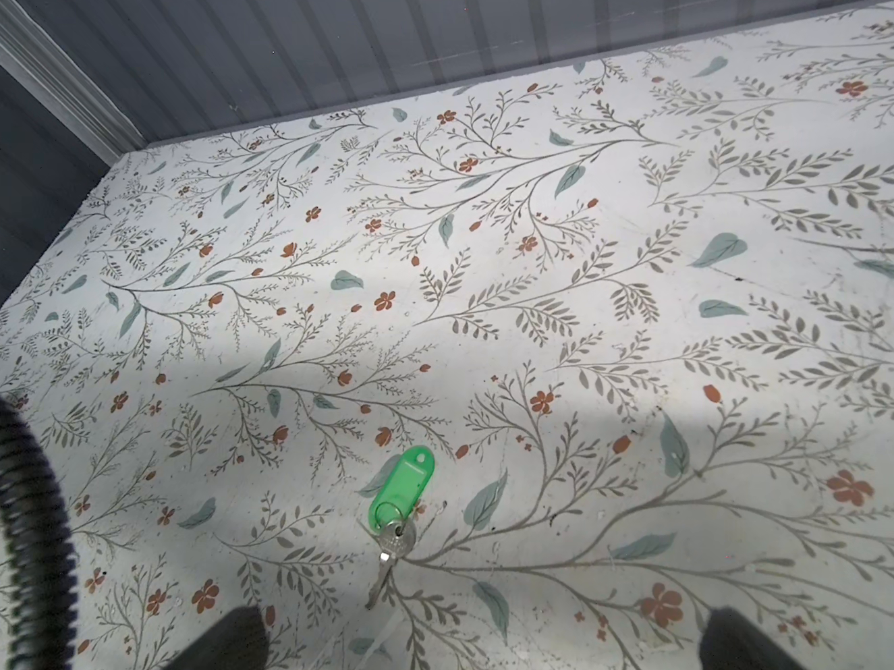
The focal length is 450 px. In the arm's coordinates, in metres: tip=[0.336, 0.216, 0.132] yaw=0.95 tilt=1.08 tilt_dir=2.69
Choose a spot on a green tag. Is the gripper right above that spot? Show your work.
Green tag: at (404, 485)
Going straight down, the gripper lands at: (565, 665)
Error right in the picture ≈ -0.080 m
Error up in the picture ≈ 0.081 m
Picture right, in the arm's axes = (cos(yaw), sin(yaw)) = (cos(0.95), sin(0.95)) = (0.582, 0.813)
Picture up, in the arm's axes = (-sin(yaw), cos(yaw)) = (-0.813, 0.582)
Move = error right × picture right + error up × picture up = -0.080 × (0.582, 0.813) + 0.081 × (-0.813, 0.582) = (-0.112, -0.018) m
Goal = tip + move = (0.336, 0.216) + (-0.112, -0.018) = (0.224, 0.198) m
Distance to move = √((-0.112)² + (-0.018)²) = 0.113 m
Lined up (within 0.02 m)? 0.113 ≥ 0.02, so no
